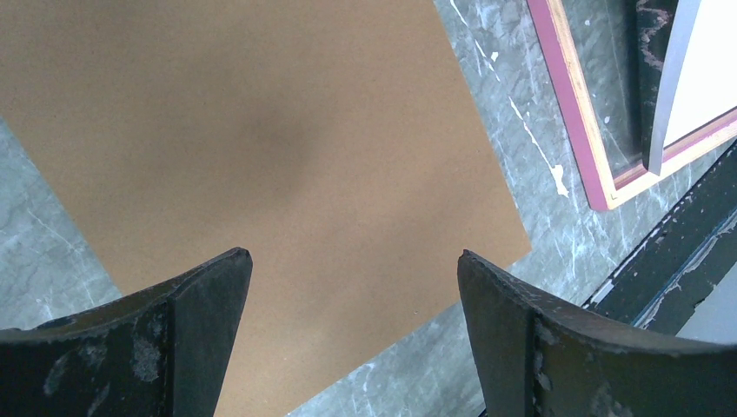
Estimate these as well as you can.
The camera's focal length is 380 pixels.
Compute the lateral displacement of the brown backing board near (262, 126) from the center of the fingertips. [millimetres] Answer in JSON. Count right as positive.
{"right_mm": -71}
Given the gripper's current pointing direction, how far ahead of the fingertips is the brown backing board near (262, 126)? [millimetres] Answer in JSON.
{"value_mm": 135}
